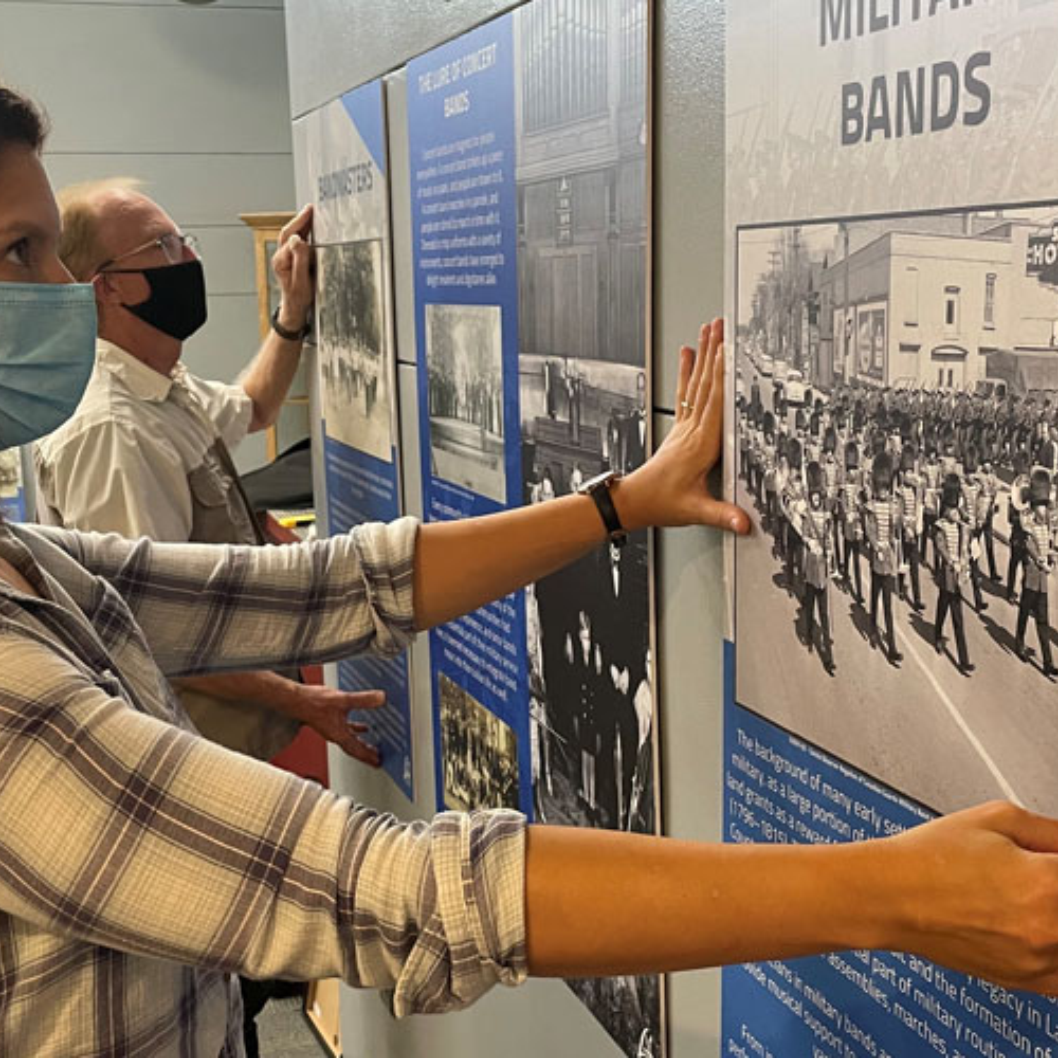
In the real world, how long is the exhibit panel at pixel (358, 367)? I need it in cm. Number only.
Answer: 78
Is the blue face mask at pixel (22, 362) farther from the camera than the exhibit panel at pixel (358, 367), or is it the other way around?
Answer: exhibit panel
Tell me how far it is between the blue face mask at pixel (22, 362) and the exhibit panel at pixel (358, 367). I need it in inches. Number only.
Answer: 34
